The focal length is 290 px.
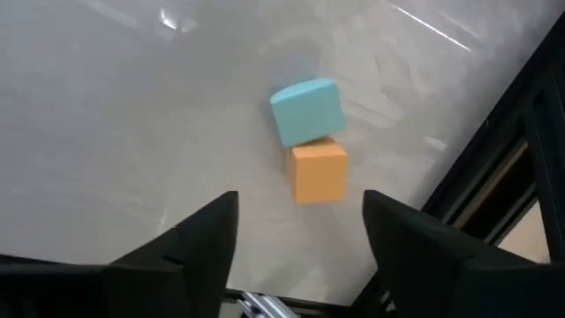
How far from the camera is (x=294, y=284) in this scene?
0.256m

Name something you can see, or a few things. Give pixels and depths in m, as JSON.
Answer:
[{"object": "pale teal block", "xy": [307, 108], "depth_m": 0.160}, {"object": "orange block", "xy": [319, 173], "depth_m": 0.166}, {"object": "dark frame rail", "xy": [494, 168], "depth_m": 0.202}]

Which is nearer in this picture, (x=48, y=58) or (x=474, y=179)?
(x=48, y=58)

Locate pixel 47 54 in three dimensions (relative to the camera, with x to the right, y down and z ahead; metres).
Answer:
(-0.122, -0.053, 0.148)

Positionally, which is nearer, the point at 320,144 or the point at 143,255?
the point at 143,255

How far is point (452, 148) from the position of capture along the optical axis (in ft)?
0.682

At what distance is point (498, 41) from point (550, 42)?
3.2 cm

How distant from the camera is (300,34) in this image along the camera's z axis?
6.30 inches

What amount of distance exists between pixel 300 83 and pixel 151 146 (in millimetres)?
100

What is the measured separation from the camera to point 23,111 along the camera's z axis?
160 mm

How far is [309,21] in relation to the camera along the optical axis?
6.19 inches

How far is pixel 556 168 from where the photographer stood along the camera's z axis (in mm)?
165

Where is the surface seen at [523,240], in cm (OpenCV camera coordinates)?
(20.5, 7.1, 24.1)

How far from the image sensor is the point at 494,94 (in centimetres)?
19.2

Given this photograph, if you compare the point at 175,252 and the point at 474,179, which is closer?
the point at 175,252

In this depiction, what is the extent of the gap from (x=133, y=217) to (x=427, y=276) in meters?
0.192

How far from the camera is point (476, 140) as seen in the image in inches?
8.04

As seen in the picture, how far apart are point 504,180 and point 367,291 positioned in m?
0.149
